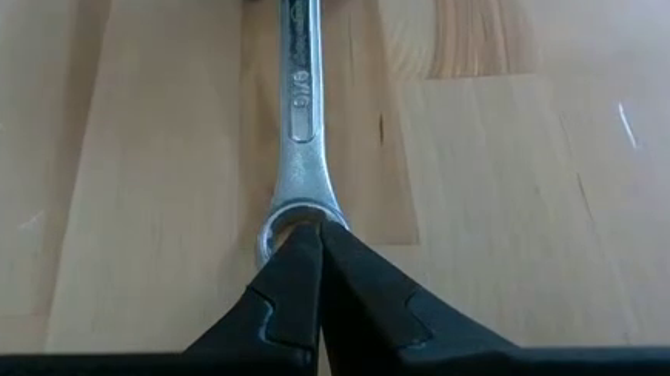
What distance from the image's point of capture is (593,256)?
10.6 centimetres

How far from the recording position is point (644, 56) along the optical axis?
0.127m

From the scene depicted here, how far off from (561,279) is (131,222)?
0.290 feet

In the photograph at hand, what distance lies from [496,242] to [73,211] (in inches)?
3.55

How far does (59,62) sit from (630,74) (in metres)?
0.141

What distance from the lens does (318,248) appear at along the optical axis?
0.305ft

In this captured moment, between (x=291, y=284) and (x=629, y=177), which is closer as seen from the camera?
(x=291, y=284)

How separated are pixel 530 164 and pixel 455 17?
1.73 inches

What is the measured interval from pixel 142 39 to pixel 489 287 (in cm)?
10.2

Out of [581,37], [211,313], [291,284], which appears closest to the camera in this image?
[291,284]

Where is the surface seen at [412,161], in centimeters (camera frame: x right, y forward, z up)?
(1.7, 11.3, 0.6)

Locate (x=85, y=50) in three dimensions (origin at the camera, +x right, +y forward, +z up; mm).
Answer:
(-65, 123, 36)

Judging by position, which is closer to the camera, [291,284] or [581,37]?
[291,284]

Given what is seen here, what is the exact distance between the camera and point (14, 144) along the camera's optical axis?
11.1 cm

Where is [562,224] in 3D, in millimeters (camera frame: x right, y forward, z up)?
(47, 109, -7)

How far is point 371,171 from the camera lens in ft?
0.368

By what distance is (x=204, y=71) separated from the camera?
0.122 meters

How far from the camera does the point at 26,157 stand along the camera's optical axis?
0.110 m

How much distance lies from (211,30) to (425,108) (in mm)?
59

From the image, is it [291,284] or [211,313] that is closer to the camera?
[291,284]

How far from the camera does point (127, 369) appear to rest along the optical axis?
34mm

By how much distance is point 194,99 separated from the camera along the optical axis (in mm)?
118

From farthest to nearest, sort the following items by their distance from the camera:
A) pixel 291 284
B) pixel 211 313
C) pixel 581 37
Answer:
pixel 581 37 → pixel 211 313 → pixel 291 284
